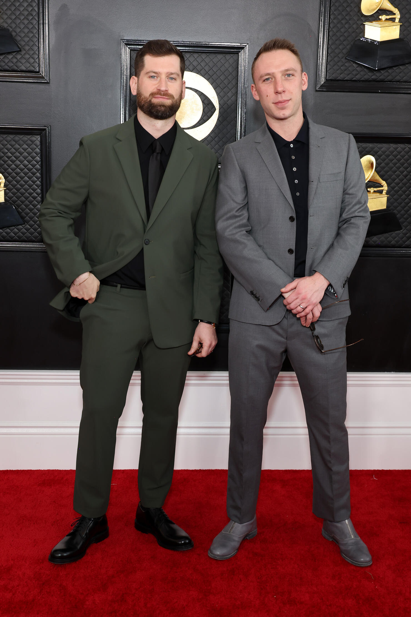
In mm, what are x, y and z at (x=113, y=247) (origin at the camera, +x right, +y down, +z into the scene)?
(-383, -255, 2102)

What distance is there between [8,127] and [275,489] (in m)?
2.38

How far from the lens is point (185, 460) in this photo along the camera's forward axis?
292 centimetres

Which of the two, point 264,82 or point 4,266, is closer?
point 264,82

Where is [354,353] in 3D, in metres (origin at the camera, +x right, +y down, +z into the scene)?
(0.87, 0.26, 2.93)

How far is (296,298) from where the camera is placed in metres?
1.97

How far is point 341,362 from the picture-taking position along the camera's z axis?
2.11 m

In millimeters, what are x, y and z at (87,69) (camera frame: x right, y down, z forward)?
(-609, -1237, 2604)

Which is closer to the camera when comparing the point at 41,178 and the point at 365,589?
the point at 365,589

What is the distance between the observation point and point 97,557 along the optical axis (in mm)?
2109

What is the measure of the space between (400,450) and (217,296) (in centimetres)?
158

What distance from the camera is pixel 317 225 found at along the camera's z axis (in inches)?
80.2

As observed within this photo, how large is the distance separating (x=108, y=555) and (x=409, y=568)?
1.25m

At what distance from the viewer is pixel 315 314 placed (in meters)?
2.00

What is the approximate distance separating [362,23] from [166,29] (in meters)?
1.03

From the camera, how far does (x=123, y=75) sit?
260cm

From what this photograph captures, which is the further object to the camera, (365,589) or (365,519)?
(365,519)

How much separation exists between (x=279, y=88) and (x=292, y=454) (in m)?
1.97

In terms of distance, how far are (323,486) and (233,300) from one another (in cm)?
89

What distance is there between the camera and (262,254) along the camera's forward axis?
2.04 m

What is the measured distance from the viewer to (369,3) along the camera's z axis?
2631 millimetres
